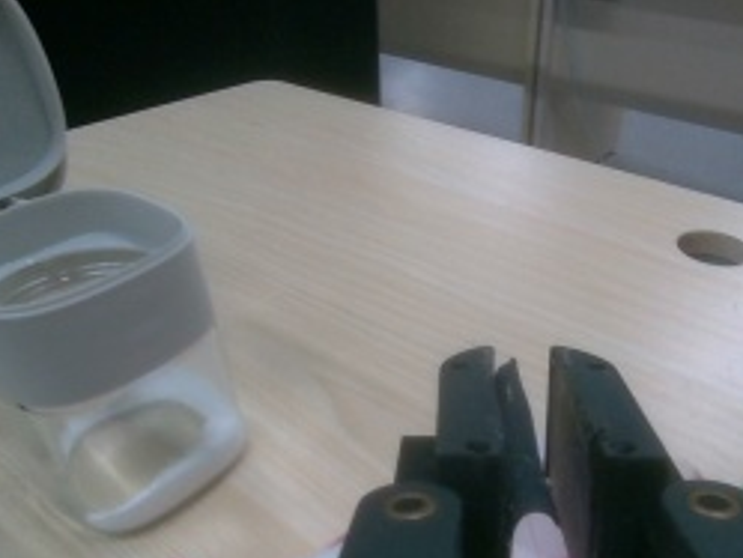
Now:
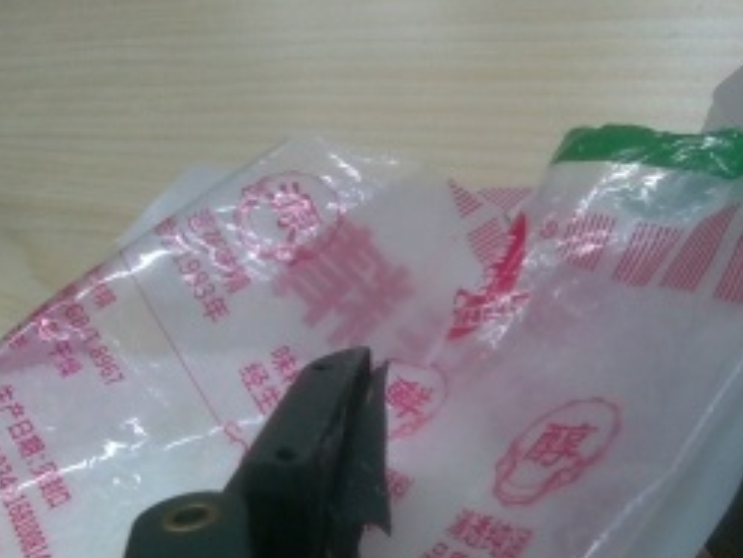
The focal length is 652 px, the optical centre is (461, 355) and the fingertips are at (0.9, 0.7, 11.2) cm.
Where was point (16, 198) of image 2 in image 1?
[324, 352]
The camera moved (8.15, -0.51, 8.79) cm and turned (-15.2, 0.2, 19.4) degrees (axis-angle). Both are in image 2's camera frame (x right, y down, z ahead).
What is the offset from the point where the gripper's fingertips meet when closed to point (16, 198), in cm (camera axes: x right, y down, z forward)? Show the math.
In image 1: (324, 352)
Lens distortion: small
Corrected for the turn = (324, 352) rotated by (15.2, -0.2, -19.4) degrees = (295, 226)
Shift in x = 295 − 16 = 279 px
Pixels from centre = 295 − 461 = -166 px
Depth = (focal length × move right − pixels from centre × move ahead) ÷ shift = (652 × 8.15 − (-166) × 8.79) ÷ 279 = (5313.8 − (-1459.14)) ÷ 279 = 6772.94 ÷ 279 = 24.3 cm
Right of the camera ≈ -16.8 cm
Down from the camera ≈ -5.9 cm
From the fingertips = (right, down, depth) − fingertips = (-16.8, -5.9, 24.3) − (0.9, 0.7, 11.2) = (-17.7, -6.6, 13.1) cm
If I closed now, would that point be between the fingertips? no
